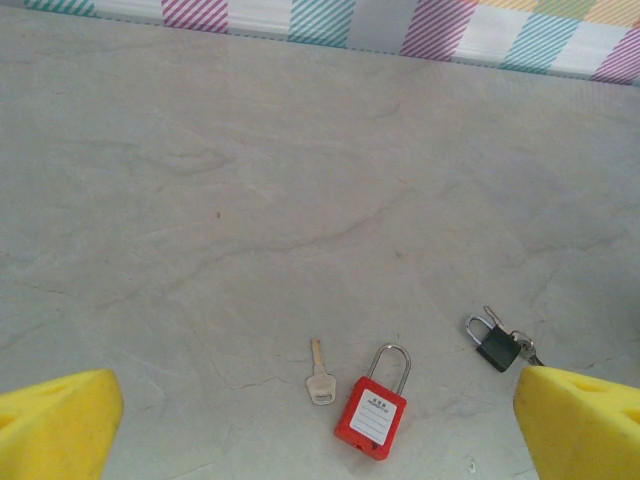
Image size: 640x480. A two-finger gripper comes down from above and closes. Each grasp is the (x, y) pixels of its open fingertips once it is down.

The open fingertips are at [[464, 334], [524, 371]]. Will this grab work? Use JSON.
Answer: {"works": true}

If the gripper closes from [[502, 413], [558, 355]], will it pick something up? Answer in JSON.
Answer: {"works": false, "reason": "misses"}

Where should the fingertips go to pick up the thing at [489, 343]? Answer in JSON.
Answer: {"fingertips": [[474, 323], [521, 367]]}

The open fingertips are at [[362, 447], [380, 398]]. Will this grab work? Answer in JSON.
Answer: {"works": false, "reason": "too_narrow"}

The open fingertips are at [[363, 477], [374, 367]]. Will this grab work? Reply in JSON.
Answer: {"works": true}

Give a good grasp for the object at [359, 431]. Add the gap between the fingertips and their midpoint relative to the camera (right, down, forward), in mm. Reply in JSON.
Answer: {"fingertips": [[331, 398], [403, 439]], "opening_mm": 61, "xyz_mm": [40, 135, 297]}

